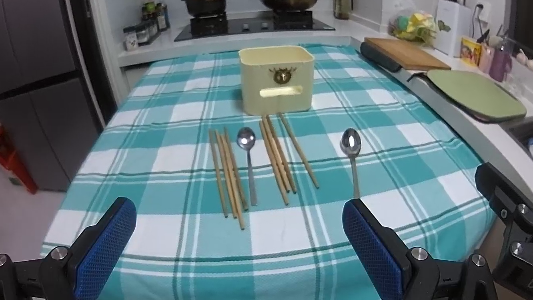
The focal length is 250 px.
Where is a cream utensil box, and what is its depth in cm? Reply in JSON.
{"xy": [276, 75], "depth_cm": 50.4}
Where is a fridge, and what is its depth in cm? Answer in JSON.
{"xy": [54, 115], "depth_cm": 102.9}
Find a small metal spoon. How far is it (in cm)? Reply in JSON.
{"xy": [245, 140], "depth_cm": 46.5}
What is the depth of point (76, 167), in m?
1.225
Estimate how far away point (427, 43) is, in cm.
81.5
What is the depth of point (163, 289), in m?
0.251
